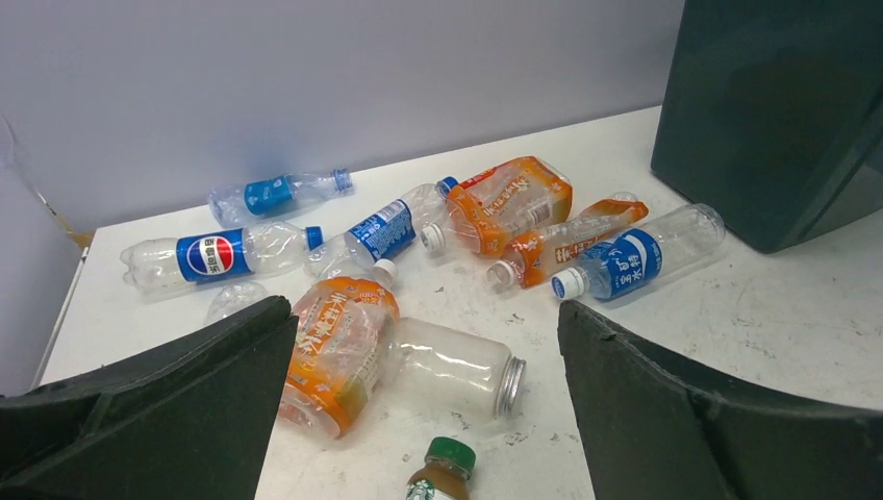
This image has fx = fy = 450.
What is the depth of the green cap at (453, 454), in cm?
35.6
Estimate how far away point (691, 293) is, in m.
0.51
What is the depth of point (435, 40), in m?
0.62
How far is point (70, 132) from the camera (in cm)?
57.0
